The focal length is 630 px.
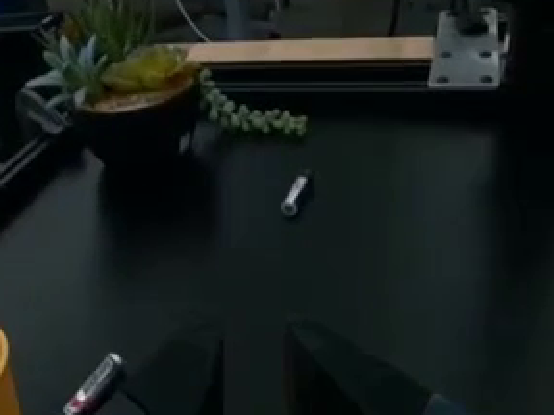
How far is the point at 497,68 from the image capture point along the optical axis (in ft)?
1.660

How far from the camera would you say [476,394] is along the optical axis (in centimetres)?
27.1

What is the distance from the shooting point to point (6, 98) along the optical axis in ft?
7.334

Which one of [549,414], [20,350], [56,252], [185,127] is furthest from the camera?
[185,127]

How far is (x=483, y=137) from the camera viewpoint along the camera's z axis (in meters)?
0.460

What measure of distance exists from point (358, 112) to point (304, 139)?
58 millimetres

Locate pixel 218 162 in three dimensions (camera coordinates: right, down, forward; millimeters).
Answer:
(-45, -34, 466)

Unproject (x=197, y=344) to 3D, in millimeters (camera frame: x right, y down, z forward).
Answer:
(-12, 20, 88)

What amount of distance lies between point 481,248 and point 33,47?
2.096m

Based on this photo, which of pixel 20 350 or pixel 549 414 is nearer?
pixel 549 414

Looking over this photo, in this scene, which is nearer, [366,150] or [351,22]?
[366,150]

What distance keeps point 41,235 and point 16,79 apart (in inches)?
79.60

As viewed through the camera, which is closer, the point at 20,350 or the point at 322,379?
the point at 322,379

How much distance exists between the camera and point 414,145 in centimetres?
46.1

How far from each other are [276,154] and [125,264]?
0.152 meters

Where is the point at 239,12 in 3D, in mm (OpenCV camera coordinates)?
(-170, -834, 2694)

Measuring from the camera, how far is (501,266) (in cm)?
34.1

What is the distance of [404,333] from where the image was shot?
30.4 centimetres

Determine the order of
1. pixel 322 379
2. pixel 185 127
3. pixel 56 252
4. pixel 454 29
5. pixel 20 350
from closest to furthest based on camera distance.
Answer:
pixel 322 379 → pixel 20 350 → pixel 56 252 → pixel 185 127 → pixel 454 29

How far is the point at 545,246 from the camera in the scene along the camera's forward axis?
35.3 centimetres

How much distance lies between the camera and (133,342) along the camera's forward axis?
1.019 feet

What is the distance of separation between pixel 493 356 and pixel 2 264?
28.6cm

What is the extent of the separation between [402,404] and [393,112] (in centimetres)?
45.2
